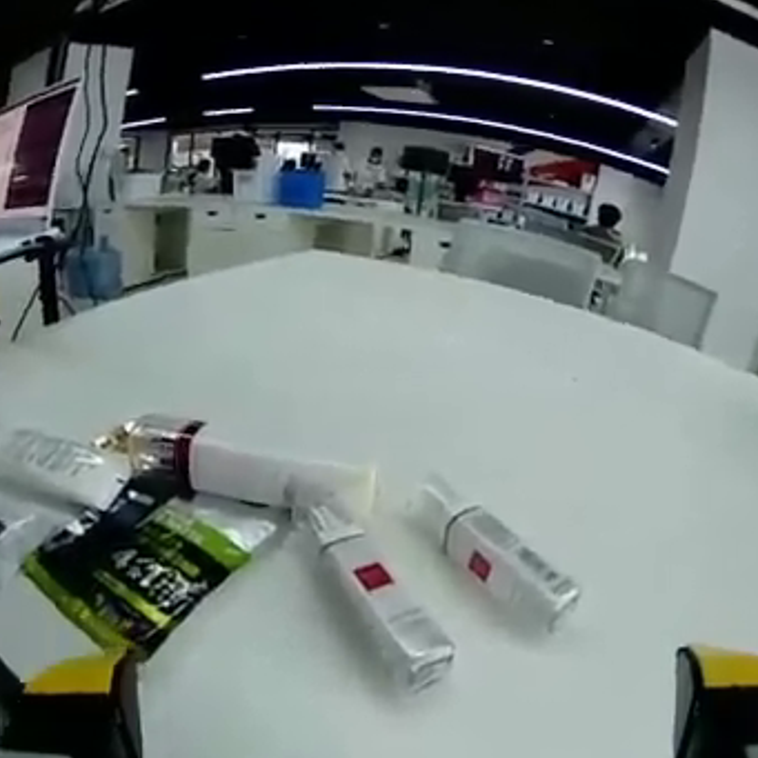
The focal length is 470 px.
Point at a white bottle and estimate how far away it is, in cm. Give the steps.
Pixel: (479, 541)
Opposite edges: (472, 578), (510, 531)
Apparent span = √((510 - 472)² + (578 - 531)²) = 60 px
Physical span ≈ 3.4 cm
Distance = focal length · physical span / apparent span = 470 · 3.4 / 60 = 26.6 cm
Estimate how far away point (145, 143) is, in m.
4.316
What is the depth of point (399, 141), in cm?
474.4
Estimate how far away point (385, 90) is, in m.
4.158
